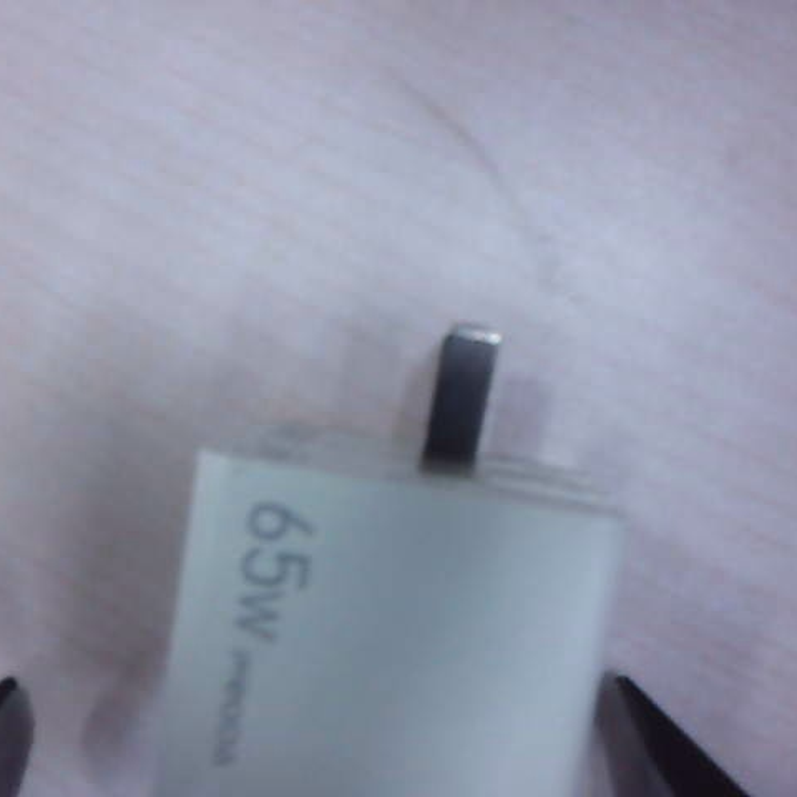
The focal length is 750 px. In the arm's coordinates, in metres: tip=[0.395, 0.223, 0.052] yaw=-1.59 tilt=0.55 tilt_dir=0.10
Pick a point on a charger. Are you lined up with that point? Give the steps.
Charger: at (397, 631)
Spot straight below the gripper: (317, 690)
Gap right in the image ≈ 0.012 m
Gap up in the image ≈ 0.017 m
Image right, in the arm's axes = (cos(yaw), sin(yaw)) = (cos(-1.59), sin(-1.59)) = (-0.019, -1.000)
Image up, in the arm's axes = (-sin(yaw), cos(yaw)) = (1.000, -0.019)
Move = gap right * image right + gap up * image up = 0.012 * (-0.019, -1.000) + 0.017 * (1.000, -0.019) = (0.017, -0.012) m
New position = tip + move = (0.395, 0.223) + (0.017, -0.012) = (0.412, 0.211) m
Distance to move = sqrt(0.017^2 + (-0.012)^2) = 0.021 m
Lined up (within 0.02 m)? 0.021 >= 0.02, so no
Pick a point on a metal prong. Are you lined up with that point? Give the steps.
Metal prong: at (462, 392)
Spot straight below the gripper: (317, 690)
Gap right in the image ≈ 0.017 m
Gap up in the image ≈ 0.038 m
Image right, in the arm's axes = (cos(yaw), sin(yaw)) = (cos(-1.59), sin(-1.59)) = (-0.019, -1.000)
Image up, in the arm's axes = (-sin(yaw), cos(yaw)) = (1.000, -0.019)
Move = gap right * image right + gap up * image up = 0.017 * (-0.019, -1.000) + 0.038 * (1.000, -0.019) = (0.038, -0.018) m
New position = tip + move = (0.395, 0.223) + (0.038, -0.018) = (0.433, 0.205) m
Distance to move = sqrt(0.038^2 + (-0.018)^2) = 0.042 m
Lined up (within 0.02 m)? 0.042 >= 0.02, so no
